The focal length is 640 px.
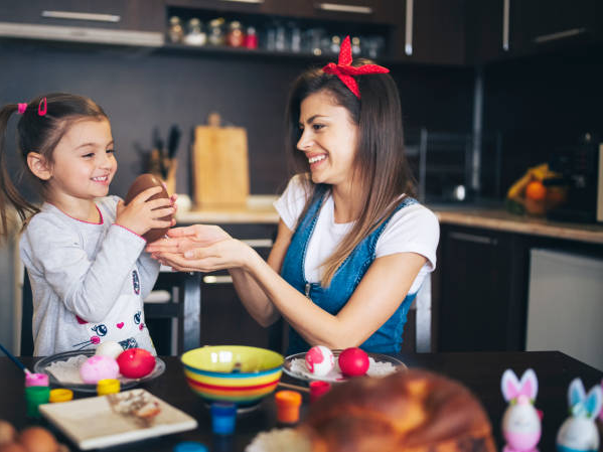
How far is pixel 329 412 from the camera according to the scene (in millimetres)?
593

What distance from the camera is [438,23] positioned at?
3388 mm

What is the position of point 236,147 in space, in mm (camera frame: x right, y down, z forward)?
(-327, -392, 3219)

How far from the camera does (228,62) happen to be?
3.40 metres

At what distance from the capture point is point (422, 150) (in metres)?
3.39

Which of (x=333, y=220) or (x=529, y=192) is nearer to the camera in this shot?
(x=333, y=220)

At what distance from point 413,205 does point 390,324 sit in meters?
0.28

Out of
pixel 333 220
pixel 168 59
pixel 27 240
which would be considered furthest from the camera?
pixel 168 59

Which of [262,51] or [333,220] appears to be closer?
[333,220]

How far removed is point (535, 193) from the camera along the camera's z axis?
2.83m

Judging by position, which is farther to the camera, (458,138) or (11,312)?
(458,138)

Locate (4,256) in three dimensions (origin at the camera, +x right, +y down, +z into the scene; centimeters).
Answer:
(-122, 12, 264)

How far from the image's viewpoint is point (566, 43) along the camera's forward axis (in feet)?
9.08

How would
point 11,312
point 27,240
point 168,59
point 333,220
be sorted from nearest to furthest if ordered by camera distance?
point 27,240 < point 333,220 < point 11,312 < point 168,59

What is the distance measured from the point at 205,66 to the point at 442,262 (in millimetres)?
1575

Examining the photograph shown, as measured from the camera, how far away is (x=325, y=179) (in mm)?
1563

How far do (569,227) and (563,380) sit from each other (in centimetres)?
155

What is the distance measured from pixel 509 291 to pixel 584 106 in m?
1.02

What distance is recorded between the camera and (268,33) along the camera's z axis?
3216 mm

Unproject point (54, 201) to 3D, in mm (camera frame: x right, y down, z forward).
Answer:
(-555, -54, 1449)

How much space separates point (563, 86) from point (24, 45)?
8.59 feet

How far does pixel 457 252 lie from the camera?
3.02m

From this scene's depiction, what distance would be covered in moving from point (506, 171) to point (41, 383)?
3.11 m
